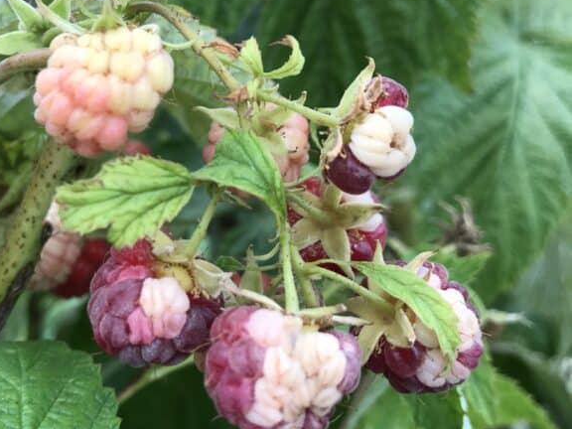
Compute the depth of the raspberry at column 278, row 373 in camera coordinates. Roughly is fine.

I'd say 18 centimeters.

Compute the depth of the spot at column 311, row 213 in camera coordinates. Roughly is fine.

Looks like 21 centimeters.

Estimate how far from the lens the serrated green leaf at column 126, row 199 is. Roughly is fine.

Roughly 20 centimeters from the viewpoint.

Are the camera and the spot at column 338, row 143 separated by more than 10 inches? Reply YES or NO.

NO

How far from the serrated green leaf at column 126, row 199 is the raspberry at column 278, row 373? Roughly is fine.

Around 3 centimeters.

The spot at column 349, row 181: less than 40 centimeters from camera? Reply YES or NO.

YES

